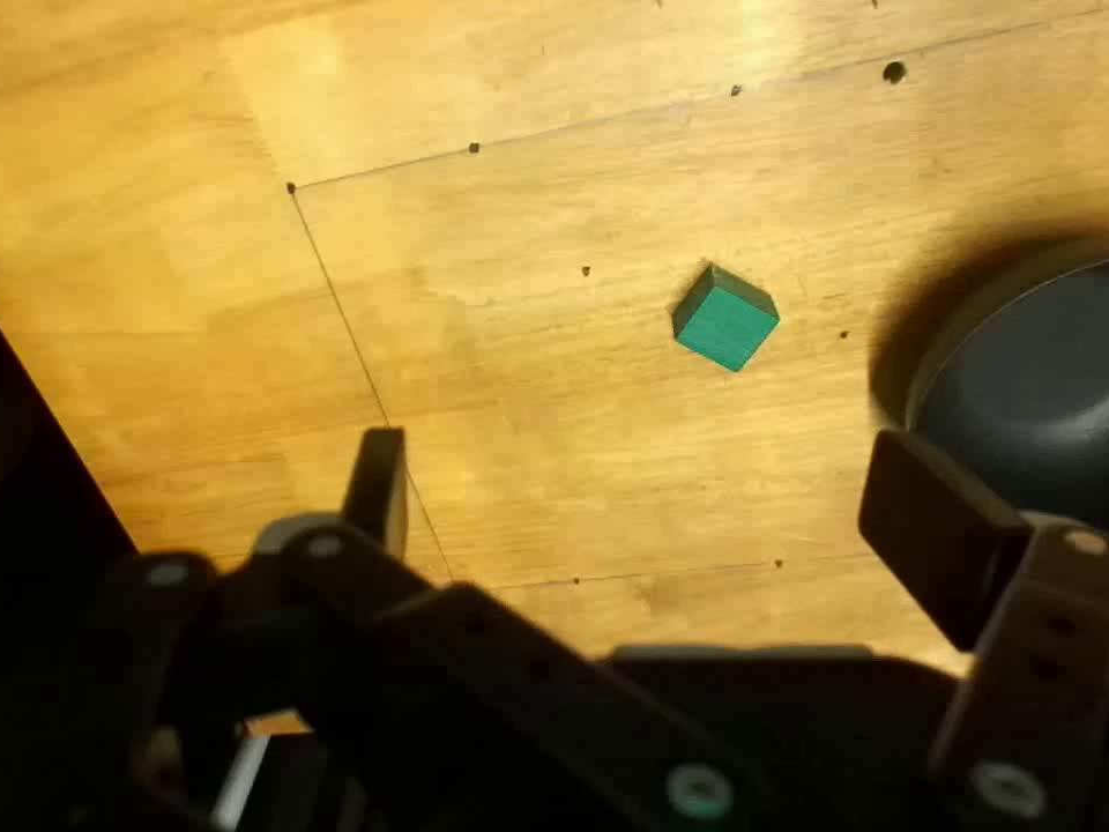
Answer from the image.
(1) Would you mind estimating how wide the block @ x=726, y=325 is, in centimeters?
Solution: 5.2cm.
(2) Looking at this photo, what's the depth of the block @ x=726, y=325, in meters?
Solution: 0.467m.
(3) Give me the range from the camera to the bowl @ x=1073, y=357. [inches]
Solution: 18.9in.
